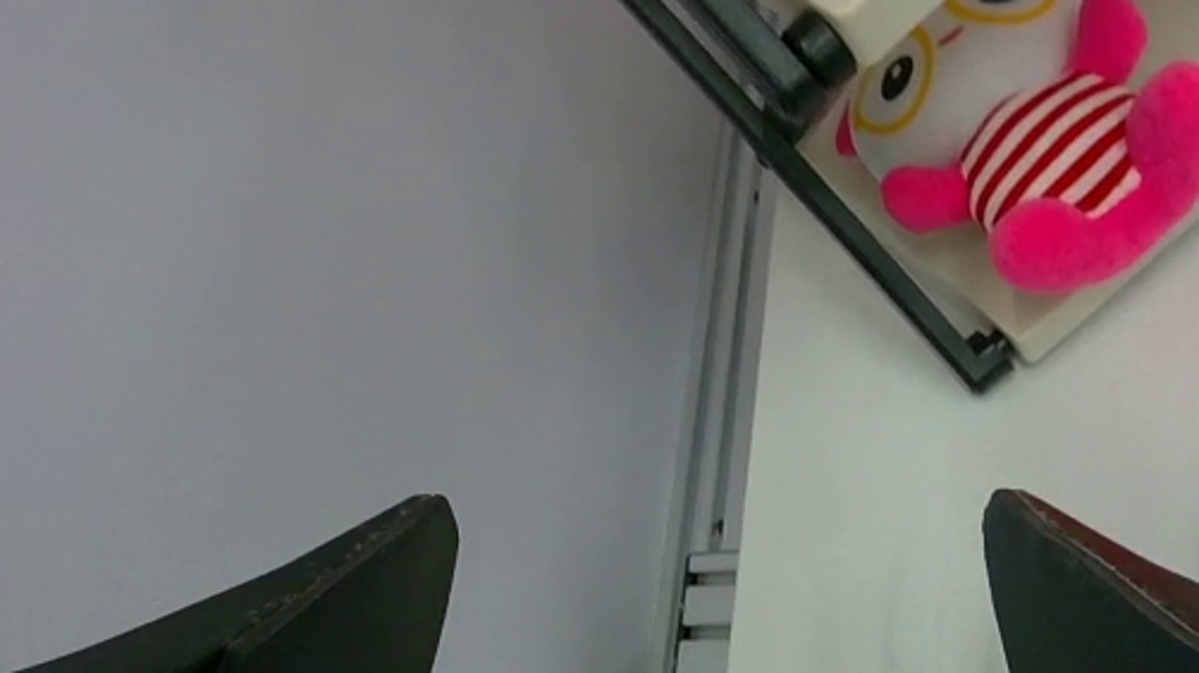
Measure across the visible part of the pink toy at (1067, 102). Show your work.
Actual span ≈ 12.2 cm
Edge pixels: (941, 228), (1146, 24)
Span in the image = √((1146 − 941)² + (228 − 24)²) = 289 px
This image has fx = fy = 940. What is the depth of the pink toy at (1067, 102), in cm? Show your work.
Depth = focal length × actual span ÷ span in the image = 940 × 12.2 ÷ 289 = 39.7 cm
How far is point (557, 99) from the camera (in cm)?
54.5
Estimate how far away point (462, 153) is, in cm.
47.6
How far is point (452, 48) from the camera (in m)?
0.477
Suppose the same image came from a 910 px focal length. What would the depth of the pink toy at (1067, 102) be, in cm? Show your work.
Depth = focal length × actual span ÷ span in the image = 910 × 12.2 ÷ 289 = 38.4 cm
